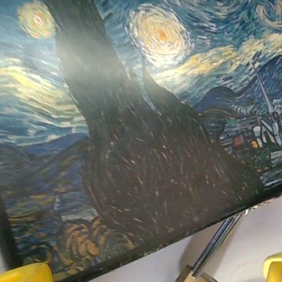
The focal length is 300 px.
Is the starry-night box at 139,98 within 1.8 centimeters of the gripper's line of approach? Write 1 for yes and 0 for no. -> 0
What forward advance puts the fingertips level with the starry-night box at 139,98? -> 0.064 meters more.
